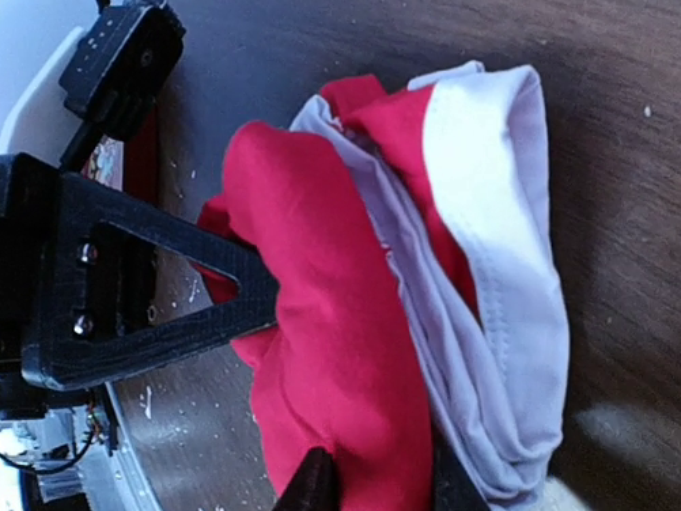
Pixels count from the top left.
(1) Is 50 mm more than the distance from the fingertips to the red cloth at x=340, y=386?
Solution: yes
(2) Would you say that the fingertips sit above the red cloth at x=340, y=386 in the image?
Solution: no
